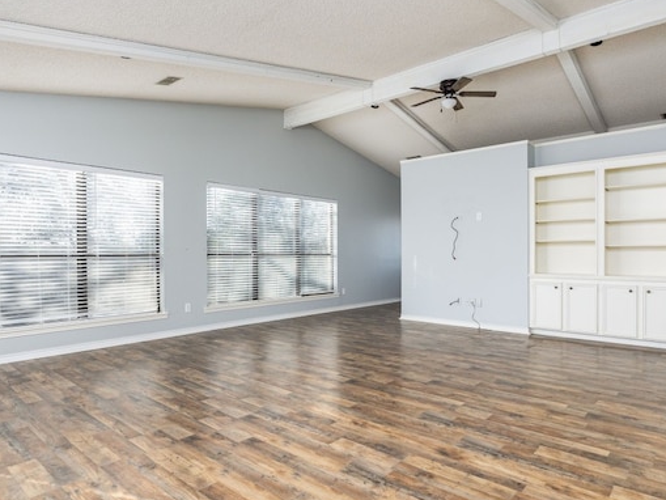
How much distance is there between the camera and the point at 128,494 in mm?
2134

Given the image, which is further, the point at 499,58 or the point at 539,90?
the point at 539,90

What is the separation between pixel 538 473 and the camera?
85.2 inches

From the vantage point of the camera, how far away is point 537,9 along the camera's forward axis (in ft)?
13.2

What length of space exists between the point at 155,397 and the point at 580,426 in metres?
3.07

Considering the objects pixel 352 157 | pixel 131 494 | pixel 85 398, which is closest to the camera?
pixel 131 494

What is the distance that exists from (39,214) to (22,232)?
26cm

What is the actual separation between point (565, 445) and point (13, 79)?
5.55 metres

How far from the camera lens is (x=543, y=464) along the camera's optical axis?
88.8 inches

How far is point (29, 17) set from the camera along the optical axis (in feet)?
11.0

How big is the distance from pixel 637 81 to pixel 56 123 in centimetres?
694

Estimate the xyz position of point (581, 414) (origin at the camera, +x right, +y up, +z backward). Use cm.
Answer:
(171, -113, -292)

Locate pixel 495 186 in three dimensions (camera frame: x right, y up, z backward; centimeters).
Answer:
(231, 90, -614)

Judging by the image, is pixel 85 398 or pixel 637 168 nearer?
pixel 85 398

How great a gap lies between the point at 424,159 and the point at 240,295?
362 centimetres

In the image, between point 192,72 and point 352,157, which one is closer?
point 192,72

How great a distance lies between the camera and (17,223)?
16.3 ft

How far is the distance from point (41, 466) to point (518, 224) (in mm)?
5551

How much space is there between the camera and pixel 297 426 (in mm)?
2879

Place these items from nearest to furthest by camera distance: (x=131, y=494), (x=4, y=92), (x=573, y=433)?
(x=131, y=494)
(x=573, y=433)
(x=4, y=92)

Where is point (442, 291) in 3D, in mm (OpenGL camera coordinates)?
(1715, -639, -6755)

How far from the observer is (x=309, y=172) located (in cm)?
806

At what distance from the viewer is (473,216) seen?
640cm
